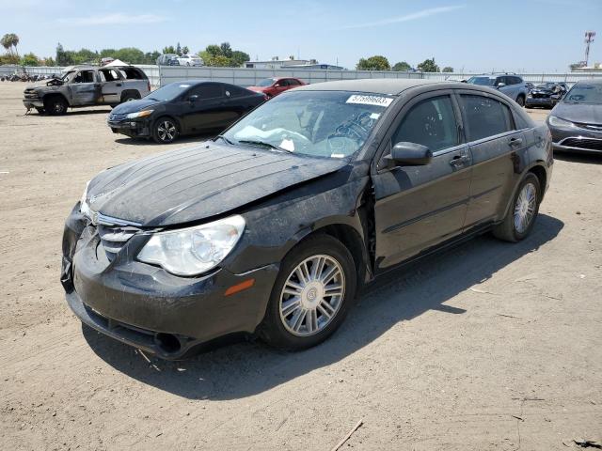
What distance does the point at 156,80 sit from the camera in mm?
34062

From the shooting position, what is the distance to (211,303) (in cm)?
280

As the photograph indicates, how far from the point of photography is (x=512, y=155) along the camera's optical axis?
5.07 meters

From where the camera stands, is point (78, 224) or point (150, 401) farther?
point (78, 224)

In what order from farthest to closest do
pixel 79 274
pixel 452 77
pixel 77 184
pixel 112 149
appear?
pixel 452 77 > pixel 112 149 > pixel 77 184 > pixel 79 274

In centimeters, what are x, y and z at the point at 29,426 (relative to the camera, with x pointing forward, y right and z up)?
(272, -142, -105)

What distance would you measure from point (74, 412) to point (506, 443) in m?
2.28

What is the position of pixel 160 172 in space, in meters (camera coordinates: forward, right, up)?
(3.67, -0.99, 0.38)

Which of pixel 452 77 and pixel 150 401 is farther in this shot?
pixel 452 77

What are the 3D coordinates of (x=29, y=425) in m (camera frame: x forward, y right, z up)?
(2.72, -1.42, -1.05)

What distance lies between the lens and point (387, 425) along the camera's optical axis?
2744 mm

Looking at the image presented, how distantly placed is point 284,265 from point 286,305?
289mm

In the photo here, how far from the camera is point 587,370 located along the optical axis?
3.28 meters

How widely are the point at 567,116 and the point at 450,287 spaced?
804cm

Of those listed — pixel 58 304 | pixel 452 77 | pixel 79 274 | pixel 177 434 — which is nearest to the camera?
pixel 177 434

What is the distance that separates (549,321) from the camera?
390cm

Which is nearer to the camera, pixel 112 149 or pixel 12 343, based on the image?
pixel 12 343

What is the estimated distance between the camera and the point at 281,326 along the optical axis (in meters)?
3.20

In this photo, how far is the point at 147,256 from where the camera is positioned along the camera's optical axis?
291 cm

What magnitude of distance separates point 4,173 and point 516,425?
891 cm

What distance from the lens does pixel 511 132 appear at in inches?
205

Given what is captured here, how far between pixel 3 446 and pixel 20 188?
6.13 meters

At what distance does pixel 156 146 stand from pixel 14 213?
6.40m
